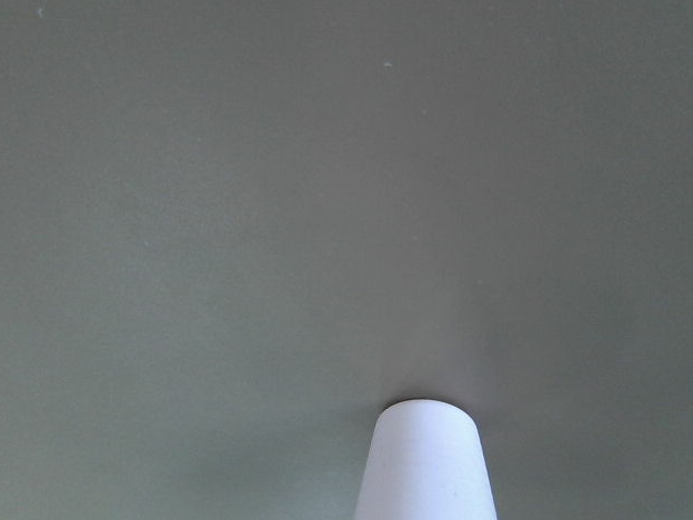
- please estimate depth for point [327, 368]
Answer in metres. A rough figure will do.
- Its depth is about 0.28m.
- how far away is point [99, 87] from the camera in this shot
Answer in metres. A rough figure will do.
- Approximately 0.19m.
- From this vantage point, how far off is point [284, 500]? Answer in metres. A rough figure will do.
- It's about 0.39m away.
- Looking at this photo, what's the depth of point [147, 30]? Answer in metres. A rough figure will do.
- Depth: 0.17m.
